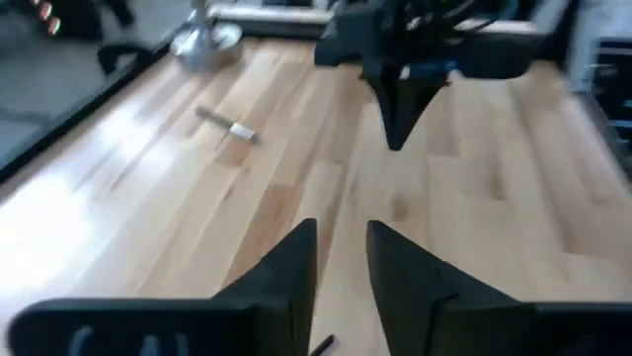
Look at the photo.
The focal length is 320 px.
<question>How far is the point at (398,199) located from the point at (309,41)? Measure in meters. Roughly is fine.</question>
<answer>0.45 meters</answer>
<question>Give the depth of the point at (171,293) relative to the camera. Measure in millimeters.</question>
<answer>286 millimeters</answer>
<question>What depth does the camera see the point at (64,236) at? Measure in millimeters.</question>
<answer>330 millimeters</answer>
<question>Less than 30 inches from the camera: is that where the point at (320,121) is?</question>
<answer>yep</answer>
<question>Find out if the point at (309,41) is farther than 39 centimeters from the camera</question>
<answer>yep</answer>
